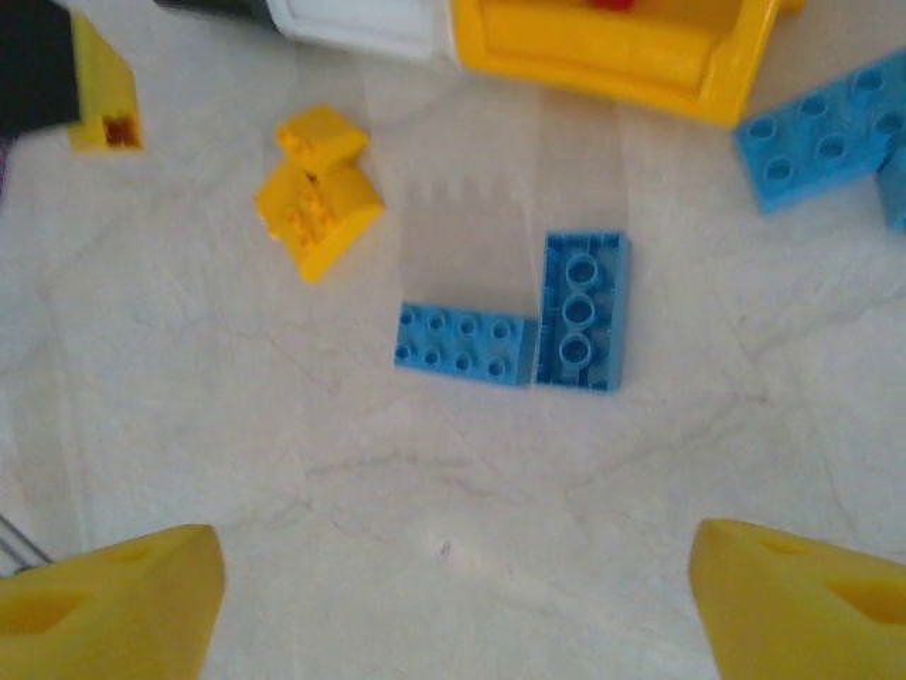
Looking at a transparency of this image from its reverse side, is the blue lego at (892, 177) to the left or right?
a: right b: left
b
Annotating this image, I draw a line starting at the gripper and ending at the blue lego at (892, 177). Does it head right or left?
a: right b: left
a
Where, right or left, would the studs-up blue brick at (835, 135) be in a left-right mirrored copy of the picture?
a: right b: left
b
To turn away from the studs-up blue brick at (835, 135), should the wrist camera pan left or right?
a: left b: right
a
